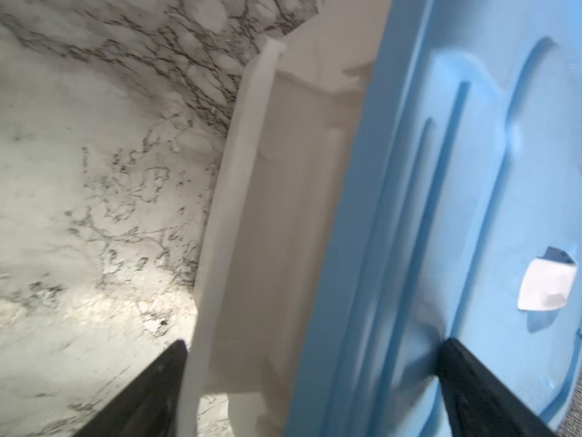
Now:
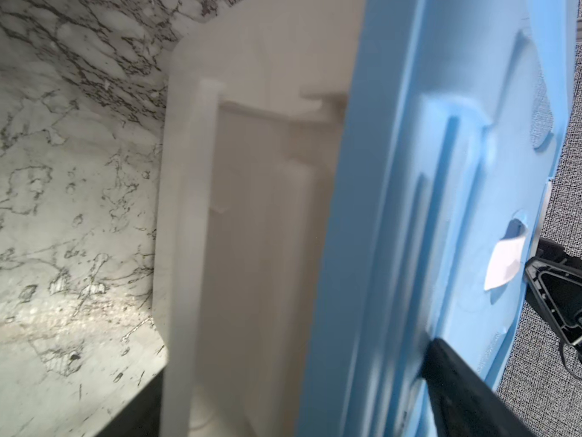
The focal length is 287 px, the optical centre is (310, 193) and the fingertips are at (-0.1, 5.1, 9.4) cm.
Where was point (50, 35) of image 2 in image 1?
[182, 73]
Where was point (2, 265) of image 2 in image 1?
[129, 239]
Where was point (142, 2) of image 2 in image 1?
[244, 48]
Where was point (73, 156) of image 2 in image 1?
[184, 162]
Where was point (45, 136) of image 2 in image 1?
[169, 145]
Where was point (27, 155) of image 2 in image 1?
[156, 158]
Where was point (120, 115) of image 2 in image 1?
[219, 133]
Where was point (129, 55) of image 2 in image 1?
[231, 88]
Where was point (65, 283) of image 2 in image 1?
[165, 260]
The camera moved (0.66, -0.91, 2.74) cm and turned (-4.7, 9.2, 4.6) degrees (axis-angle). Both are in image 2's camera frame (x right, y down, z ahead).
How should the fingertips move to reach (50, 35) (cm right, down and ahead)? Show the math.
Match in image 1: (182, 73)
Lens distortion: small
With the camera's turn undone = (182, 73) rotated by (4.7, -9.2, -4.6) degrees = (103, 45)
Parallax in x = 103 - 50 = 53 px
Pixels from centre = 103 - 310 = -207 px
Depth = (focal length * move right - pixels from centre * move ahead) / parallax = (287 * 0.66 - (-207) * 2.74) / 53 = (189.42 - (-567.18)) / 53 = 756.6 / 53 = 14.3 cm
Right of the camera: about -13.1 cm
Down from the camera: about -7.4 cm
Offset = (right, down, depth) - fingertips = (-13.1, -7.4, 14.3) - (-0.1, 5.1, 9.4) = (-13.0, -12.5, 4.9) cm
Would the fingertips close on that exact spot? no
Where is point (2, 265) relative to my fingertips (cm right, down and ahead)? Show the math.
Match in image 1: (129, 239)
Lens distortion: small
With the camera's turn undone = (129, 239) rotated by (4.7, -9.2, -4.6) degrees = (64, 237)
Parallax in x = 64 - 2 = 62 px
Pixels from centre = 64 - 310 = -246 px
Depth = (focal length * move right - pixels from centre * move ahead) / parallax = (287 * 0.66 - (-246) * 2.74) / 62 = (189.42 - (-674.04)) / 62 = 863.46 / 62 = 13.9 cm
Right of the camera: about -15.1 cm
Down from the camera: about 3.3 cm
Offset = (right, down, depth) - fingertips = (-15.1, 3.3, 13.9) - (-0.1, 5.1, 9.4) = (-15.0, -1.8, 4.5) cm
Would the fingertips close on that exact spot? no
